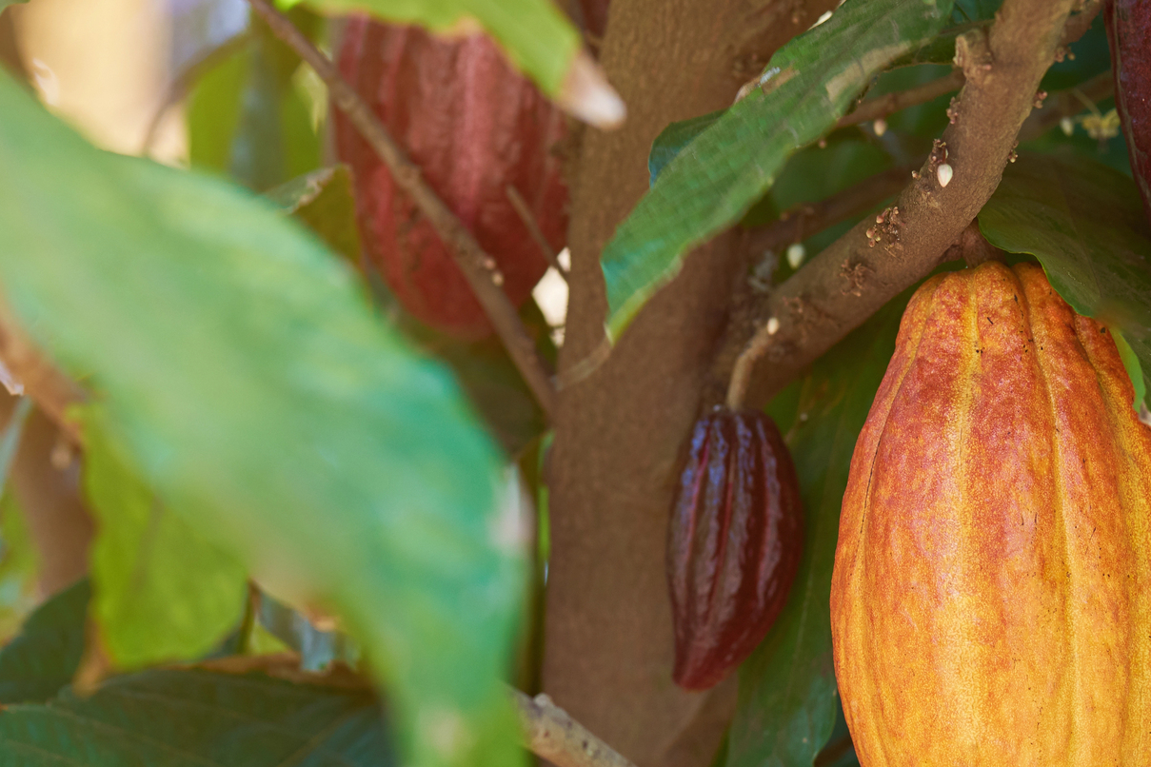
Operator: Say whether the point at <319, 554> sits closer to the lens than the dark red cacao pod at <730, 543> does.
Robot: Yes
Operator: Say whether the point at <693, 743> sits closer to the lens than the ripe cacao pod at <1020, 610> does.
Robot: No
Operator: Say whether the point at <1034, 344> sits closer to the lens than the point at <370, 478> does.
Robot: No
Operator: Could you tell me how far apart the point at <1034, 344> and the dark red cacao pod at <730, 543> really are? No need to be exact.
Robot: 5 inches
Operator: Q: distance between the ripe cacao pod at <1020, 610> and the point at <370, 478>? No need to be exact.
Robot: 10 inches
